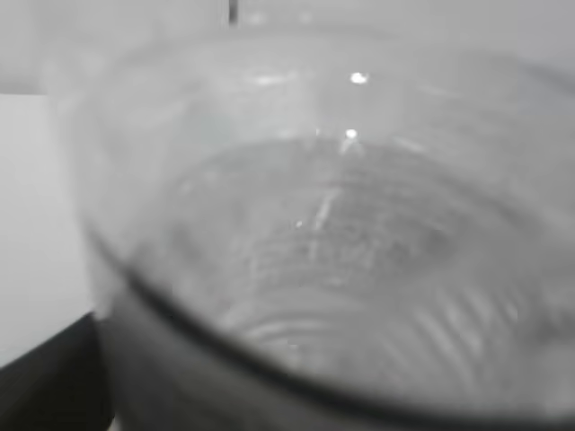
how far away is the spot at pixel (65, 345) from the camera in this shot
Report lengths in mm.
It's roughly 89 mm from the lens.
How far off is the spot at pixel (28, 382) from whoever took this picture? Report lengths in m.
Roughly 0.077 m from the viewpoint.
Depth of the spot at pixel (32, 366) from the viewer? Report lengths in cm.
It's 8.2 cm away.
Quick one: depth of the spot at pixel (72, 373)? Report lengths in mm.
About 88 mm from the camera.
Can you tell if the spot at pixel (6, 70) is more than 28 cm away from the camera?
Yes
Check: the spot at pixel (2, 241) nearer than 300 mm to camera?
Yes
